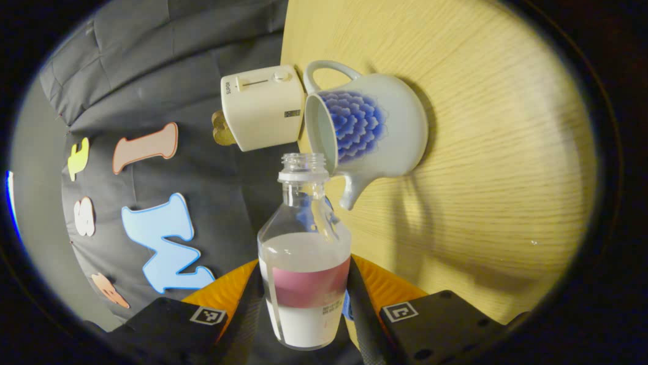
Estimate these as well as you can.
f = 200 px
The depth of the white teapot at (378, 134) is 10.4 centimeters.
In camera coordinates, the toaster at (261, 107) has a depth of 30.8 centimeters.
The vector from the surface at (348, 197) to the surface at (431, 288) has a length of 14.6 centimeters.
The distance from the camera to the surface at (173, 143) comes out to 47.7 centimeters.
